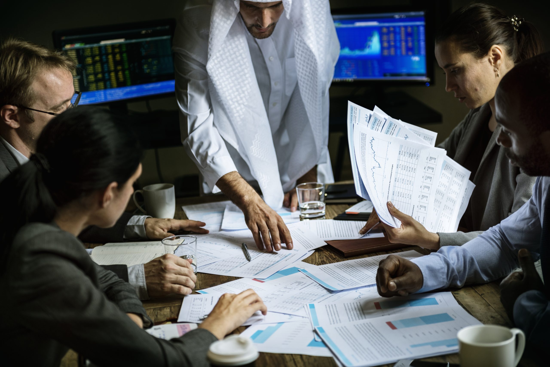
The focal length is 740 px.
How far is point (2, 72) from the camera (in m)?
1.727
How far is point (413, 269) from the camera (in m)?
1.501
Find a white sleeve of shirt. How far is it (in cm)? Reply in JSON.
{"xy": [199, 121], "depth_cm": 206.2}
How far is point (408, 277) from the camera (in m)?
1.482
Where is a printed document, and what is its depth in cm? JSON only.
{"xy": [376, 307], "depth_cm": 146.5}
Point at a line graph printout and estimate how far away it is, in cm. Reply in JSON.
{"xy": [396, 173], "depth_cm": 167.1}
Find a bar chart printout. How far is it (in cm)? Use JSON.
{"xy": [287, 338], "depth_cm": 138.1}
